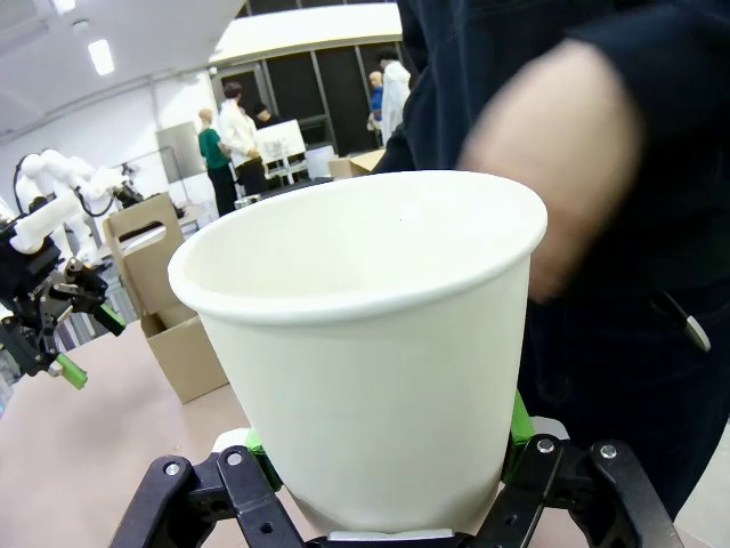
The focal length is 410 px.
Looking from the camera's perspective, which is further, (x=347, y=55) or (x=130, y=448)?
(x=347, y=55)

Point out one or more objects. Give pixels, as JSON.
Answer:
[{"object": "cup", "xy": [376, 365]}]

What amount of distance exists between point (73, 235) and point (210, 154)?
2.292 metres

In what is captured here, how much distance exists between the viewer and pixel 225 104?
3.730 m

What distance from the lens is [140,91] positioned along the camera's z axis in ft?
16.217

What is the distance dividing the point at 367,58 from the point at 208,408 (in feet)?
22.765

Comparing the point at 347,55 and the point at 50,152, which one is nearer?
the point at 50,152

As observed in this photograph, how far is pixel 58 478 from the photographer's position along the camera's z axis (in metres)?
0.332

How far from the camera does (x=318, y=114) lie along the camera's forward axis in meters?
6.065

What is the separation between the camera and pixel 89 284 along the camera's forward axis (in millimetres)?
406

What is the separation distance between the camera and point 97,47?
316.0 cm

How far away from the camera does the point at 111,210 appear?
1.871 m

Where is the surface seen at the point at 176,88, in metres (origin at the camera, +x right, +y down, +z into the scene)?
(-2.768, -2.830, 5.172)

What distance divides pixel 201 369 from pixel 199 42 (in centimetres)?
535.6

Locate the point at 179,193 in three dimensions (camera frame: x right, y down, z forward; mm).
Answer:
(-2710, -1294, 5548)

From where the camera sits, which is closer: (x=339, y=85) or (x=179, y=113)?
(x=179, y=113)

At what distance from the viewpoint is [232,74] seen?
5398 millimetres

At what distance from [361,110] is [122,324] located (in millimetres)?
6608
